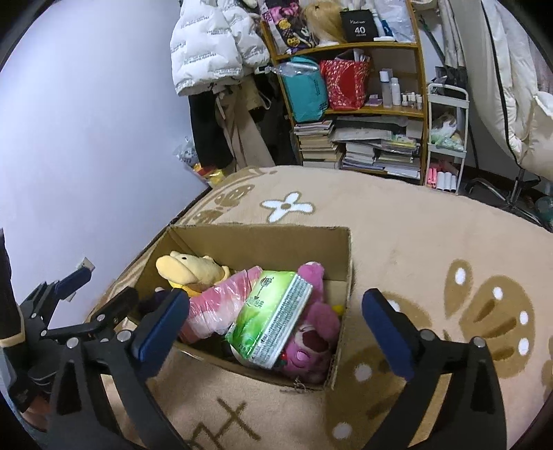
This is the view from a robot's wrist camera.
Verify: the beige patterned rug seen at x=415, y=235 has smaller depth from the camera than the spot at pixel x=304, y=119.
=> Yep.
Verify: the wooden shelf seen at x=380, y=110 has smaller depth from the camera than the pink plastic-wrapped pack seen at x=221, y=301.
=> Nope.
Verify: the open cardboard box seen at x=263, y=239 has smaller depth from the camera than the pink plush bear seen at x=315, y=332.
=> Nope.
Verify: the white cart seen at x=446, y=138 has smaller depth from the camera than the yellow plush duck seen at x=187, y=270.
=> Nope.
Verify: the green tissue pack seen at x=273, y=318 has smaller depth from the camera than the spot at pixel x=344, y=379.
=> Yep.
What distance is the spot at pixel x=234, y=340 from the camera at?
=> Approximately 150 millimetres.
